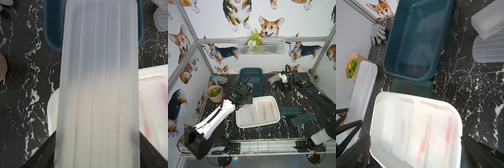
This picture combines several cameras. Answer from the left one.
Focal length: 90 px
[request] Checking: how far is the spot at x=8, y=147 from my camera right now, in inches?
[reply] 11.4 in or so.
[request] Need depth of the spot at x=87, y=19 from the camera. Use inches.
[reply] The camera is 3.3 in from the spot at x=87, y=19.
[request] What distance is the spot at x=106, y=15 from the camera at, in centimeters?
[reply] The spot at x=106, y=15 sits about 8.1 cm away.
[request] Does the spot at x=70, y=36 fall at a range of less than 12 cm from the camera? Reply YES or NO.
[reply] YES.
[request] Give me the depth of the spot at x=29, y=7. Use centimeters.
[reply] I'd estimate 33.2 cm.
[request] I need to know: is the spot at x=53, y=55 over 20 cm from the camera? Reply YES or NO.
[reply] YES.
